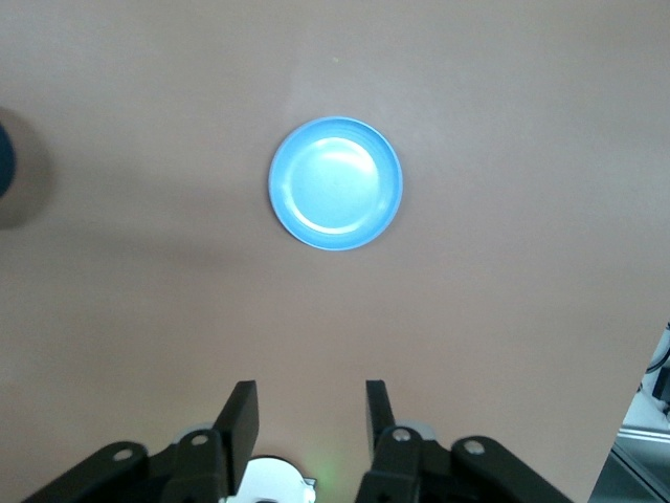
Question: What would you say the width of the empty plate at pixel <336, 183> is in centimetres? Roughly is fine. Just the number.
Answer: 20

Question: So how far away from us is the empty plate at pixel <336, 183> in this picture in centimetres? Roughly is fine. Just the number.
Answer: 62

